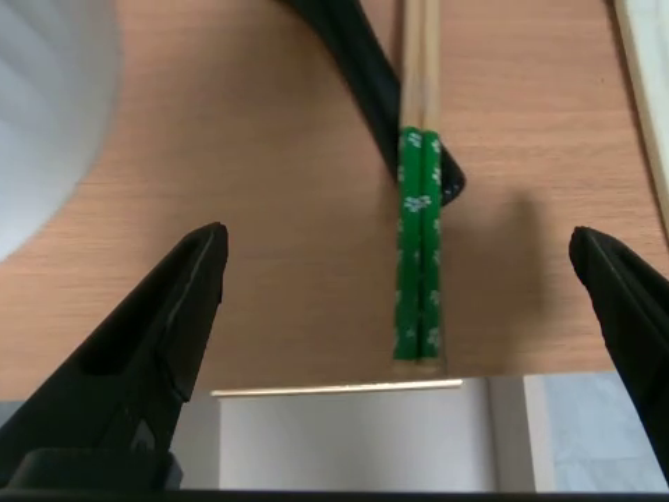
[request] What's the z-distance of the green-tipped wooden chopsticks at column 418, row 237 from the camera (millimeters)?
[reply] Looks like 150 mm.
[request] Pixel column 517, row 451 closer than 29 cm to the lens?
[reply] No
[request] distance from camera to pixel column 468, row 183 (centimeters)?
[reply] The camera is 16.0 cm from pixel column 468, row 183.
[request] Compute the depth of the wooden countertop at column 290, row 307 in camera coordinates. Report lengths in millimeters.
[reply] Somewhere near 156 mm.
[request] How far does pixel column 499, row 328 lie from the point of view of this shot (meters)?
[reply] Around 0.149 m.
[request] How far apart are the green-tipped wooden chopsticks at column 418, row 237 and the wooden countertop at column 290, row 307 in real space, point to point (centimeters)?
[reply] About 4.9 cm apart.
